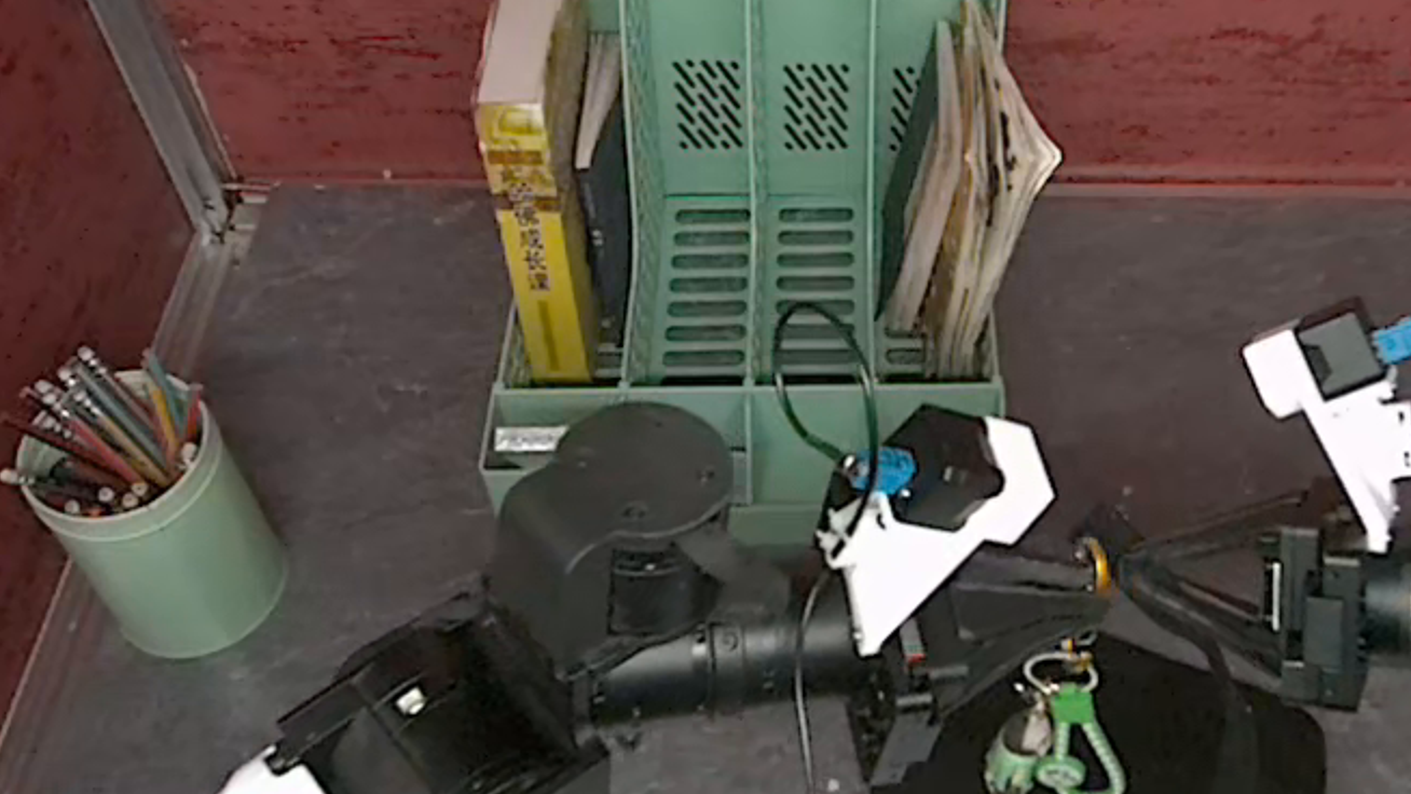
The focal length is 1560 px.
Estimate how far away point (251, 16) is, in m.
1.15
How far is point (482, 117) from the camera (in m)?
0.91
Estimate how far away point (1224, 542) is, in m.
0.62
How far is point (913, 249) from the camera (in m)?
1.08
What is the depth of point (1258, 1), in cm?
112.0
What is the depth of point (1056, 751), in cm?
66.8
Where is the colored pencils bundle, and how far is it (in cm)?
(91, 439), 91.0 cm
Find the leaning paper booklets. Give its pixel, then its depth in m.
(991, 156), 0.953 m
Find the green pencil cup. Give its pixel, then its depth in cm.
(147, 508), 86.0 cm
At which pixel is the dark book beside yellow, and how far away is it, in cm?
(600, 162), 99.8 cm
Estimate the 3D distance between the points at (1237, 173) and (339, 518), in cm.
73.4
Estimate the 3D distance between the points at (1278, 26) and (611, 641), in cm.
81.8
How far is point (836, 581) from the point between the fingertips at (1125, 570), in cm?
16.1
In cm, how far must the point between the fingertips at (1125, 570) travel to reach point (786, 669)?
17.4
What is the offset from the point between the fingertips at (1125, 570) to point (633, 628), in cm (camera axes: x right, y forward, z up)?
-18.0, -15.1, 0.4
